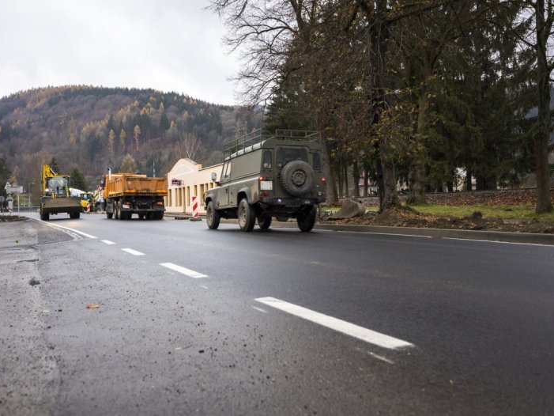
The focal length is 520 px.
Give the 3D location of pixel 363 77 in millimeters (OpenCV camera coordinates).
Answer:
(2745, -4146, 16486)

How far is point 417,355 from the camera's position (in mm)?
3097

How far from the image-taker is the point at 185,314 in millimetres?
4296

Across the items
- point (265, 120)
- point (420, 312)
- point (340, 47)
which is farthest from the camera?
point (265, 120)

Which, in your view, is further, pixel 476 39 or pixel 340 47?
pixel 476 39

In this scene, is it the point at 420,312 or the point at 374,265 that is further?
the point at 374,265

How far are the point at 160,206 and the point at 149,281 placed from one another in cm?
2590

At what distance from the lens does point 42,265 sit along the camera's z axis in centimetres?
802

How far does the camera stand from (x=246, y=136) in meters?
16.7

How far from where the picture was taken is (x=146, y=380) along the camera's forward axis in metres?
2.74

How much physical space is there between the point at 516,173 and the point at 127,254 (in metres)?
34.9

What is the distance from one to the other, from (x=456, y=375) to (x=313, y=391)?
0.82 meters

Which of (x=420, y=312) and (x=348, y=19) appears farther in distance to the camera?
(x=348, y=19)

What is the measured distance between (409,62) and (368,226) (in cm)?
1193

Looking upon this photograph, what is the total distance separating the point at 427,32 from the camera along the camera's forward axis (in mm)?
19599

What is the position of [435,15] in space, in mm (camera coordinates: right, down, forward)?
(5751, -7005, 18866)

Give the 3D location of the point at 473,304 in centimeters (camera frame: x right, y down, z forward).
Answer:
(174, 85, 458)

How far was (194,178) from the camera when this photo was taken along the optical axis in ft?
153

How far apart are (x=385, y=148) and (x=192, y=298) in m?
13.0

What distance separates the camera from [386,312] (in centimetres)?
422

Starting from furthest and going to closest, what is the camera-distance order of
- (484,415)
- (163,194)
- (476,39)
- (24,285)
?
(163,194) → (476,39) → (24,285) → (484,415)

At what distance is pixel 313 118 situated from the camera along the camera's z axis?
20.9 m

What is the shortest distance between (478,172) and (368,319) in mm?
36150
